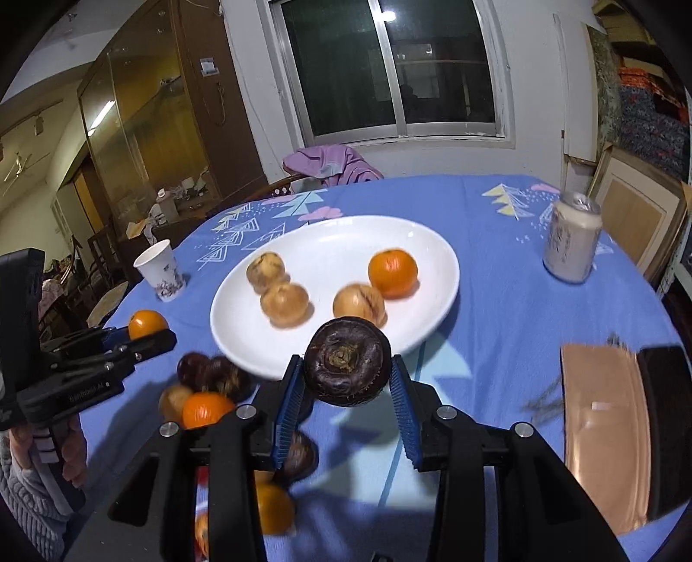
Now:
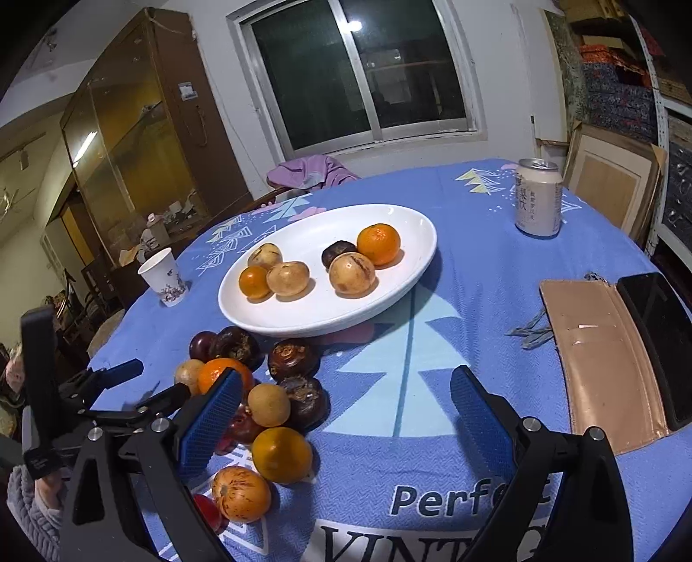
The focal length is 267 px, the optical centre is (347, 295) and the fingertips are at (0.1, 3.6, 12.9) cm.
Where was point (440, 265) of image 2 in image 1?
[457, 304]
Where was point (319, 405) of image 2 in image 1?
[306, 461]
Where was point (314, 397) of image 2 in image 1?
[302, 453]
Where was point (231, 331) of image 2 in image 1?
[220, 361]
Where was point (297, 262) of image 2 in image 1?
[295, 286]
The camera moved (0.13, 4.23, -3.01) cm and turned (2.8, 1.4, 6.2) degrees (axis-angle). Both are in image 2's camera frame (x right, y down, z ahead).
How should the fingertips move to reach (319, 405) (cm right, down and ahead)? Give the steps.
Same point in image 1: (306, 461)
Lens distortion: too large to triangulate
Depth by eye: about 16.9 cm
Right of the camera: about -1.9 cm
Down from the camera: about 7.5 cm
From the fingertips = (right, down, depth) - fingertips = (-1.9, 7.5, 16.9) - (0.1, 3.6, 12.9) = (-2.0, 3.9, 4.0) cm
Is that point where the fingertips would close? no
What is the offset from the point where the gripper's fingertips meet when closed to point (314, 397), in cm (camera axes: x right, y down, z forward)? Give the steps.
Same point in image 1: (302, 453)
Lens distortion: too large to triangulate
Depth by eye: about 17.2 cm
Right of the camera: about -2.2 cm
Down from the camera: about 6.9 cm
From the fingertips = (right, down, depth) - fingertips = (-2.2, 6.9, 17.2) - (0.1, 3.6, 12.9) = (-2.3, 3.3, 4.3) cm
Is that point where the fingertips would close? no
